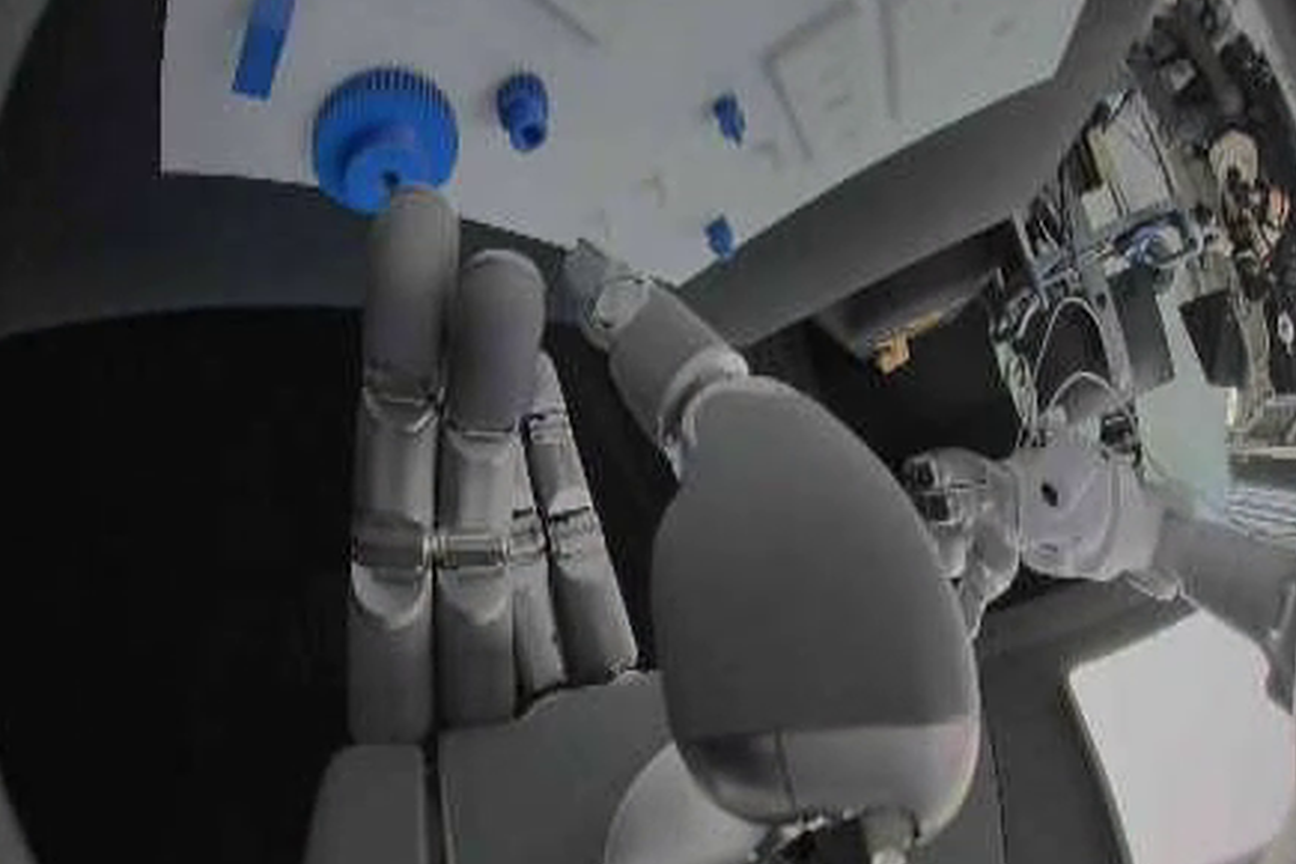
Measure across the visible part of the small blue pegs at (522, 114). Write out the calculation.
Real span ≈ 2.7 cm
Edge pixels: (522, 72), (522, 150)
Apparent span = 150 - 72 = 78 px
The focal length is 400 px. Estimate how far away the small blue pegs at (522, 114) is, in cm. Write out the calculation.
Distance from the camera = focal length × real span / apparent span = 400 × 2.7 / 78 = 13.8 cm
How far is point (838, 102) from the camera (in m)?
0.18
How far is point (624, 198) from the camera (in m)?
0.23
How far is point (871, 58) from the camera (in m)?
0.15
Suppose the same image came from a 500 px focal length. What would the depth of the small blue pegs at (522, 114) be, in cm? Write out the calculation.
Distance from the camera = focal length × real span / apparent span = 500 × 2.7 / 78 = 17.3 cm
